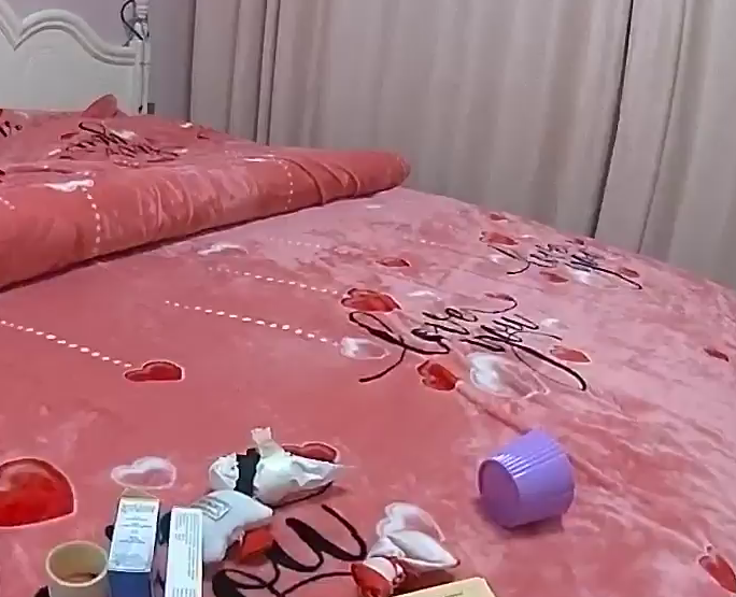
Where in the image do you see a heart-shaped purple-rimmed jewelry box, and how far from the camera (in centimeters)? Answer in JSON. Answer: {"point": null, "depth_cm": null}
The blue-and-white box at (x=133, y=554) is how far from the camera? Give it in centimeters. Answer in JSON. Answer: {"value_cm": 33.3}
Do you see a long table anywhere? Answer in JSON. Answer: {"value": false}
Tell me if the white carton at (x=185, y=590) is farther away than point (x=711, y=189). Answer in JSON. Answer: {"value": false}
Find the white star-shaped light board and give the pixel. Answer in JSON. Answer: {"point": null}
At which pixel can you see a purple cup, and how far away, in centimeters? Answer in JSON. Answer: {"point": [524, 478], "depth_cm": 44.3}
